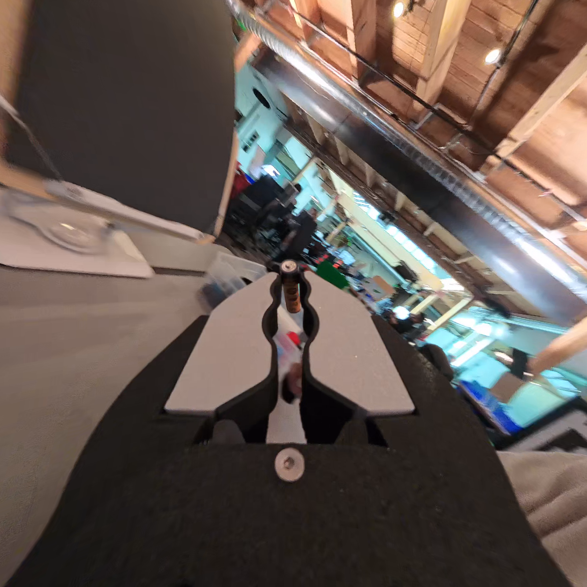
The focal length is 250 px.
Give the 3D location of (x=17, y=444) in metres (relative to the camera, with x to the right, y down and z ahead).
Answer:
(-0.216, 0.118, 0.193)

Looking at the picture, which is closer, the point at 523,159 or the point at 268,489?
the point at 268,489

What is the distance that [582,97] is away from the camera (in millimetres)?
2250

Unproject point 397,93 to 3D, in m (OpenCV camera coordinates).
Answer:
(1.622, -3.108, 3.825)

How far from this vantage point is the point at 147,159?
0.320 m

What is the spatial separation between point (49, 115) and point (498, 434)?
263.9 centimetres

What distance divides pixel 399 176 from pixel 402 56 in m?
1.528

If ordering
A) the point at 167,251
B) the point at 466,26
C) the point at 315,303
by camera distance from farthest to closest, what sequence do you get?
the point at 466,26, the point at 167,251, the point at 315,303

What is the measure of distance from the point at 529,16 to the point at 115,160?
3.610 meters

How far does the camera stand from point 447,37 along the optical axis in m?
2.509

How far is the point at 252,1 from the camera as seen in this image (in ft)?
14.731

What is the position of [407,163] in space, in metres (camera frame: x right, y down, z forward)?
(1.874, -2.125, 4.032)

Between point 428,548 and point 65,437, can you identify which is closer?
point 428,548

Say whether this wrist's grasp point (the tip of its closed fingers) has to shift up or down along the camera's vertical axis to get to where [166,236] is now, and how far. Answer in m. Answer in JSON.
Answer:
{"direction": "up", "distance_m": 0.139}

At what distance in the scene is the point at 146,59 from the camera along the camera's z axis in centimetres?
29.8

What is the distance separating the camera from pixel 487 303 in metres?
3.410

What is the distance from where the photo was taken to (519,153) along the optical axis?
3183 millimetres

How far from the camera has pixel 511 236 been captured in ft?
10.670

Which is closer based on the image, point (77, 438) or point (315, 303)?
point (315, 303)

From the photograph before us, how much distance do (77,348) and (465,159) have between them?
15.963 ft

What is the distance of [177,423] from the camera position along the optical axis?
0.060 meters

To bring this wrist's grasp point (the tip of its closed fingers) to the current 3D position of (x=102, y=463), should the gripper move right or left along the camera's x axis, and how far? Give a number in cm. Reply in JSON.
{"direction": "left", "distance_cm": 4.0}

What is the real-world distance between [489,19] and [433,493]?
3942 mm

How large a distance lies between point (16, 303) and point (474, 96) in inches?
178.75

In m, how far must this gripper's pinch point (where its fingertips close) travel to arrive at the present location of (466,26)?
4.041

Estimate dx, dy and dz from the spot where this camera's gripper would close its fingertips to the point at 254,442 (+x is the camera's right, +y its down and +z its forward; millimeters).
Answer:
(-56, 227, 216)

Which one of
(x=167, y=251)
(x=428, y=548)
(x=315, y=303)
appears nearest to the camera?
(x=428, y=548)
